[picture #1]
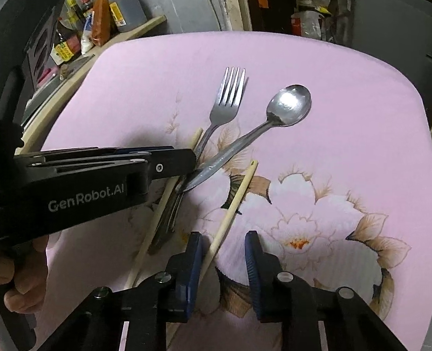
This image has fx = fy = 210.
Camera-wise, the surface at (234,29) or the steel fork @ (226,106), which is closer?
steel fork @ (226,106)
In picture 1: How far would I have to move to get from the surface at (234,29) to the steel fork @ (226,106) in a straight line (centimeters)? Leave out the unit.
48.7
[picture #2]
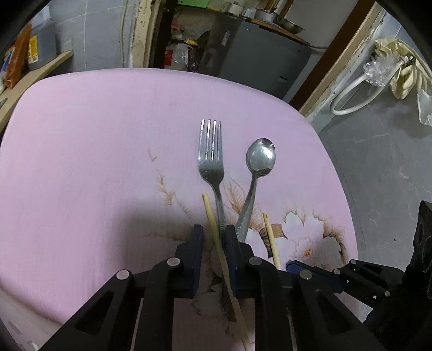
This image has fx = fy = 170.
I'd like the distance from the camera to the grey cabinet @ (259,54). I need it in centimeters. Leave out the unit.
63.9
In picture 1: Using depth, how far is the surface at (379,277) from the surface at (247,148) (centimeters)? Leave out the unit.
12.9
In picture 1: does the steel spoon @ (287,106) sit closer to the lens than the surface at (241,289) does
No
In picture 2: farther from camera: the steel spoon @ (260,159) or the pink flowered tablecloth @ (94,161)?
steel spoon
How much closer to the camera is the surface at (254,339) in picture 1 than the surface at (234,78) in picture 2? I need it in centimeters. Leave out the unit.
69.9
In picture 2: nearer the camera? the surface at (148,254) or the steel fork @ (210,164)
surface at (148,254)
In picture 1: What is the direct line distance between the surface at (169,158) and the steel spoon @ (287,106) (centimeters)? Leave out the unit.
10.6
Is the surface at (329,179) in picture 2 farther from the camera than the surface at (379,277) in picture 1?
Yes
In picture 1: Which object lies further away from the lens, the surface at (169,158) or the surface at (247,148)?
surface at (247,148)
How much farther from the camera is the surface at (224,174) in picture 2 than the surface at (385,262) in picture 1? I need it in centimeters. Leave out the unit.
7.1
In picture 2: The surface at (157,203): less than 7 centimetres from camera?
No
